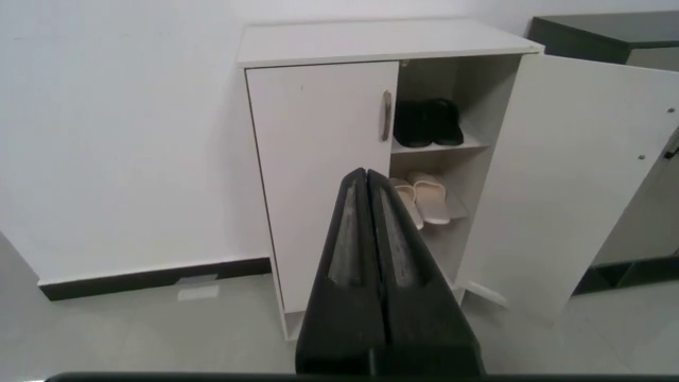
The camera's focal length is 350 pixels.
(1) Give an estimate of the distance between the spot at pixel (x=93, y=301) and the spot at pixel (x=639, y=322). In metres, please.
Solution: 1.633 metres
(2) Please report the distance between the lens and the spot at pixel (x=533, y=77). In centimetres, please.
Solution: 60.1 centimetres
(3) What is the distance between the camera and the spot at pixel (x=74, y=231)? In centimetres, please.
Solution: 91.2 centimetres
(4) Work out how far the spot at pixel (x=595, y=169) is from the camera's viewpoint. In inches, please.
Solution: 24.0 inches
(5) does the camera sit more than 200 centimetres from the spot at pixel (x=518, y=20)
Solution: no
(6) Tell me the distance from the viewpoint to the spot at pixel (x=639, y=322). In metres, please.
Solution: 1.016 metres
